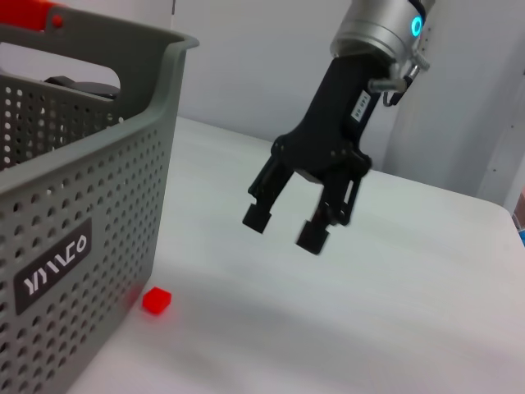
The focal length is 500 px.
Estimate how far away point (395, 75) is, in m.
0.342
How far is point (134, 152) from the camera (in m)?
0.286
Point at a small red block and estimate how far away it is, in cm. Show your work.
Pixel: (156, 300)
Edge pixels: (146, 309), (165, 290)
Apparent span = √((165 - 146)² + (309 - 290)²) = 27 px
Actual span ≈ 2.0 cm
Depth = focal length · actual span / apparent span = 500 · 2.0 / 27 = 37.0 cm
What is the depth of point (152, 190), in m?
0.338
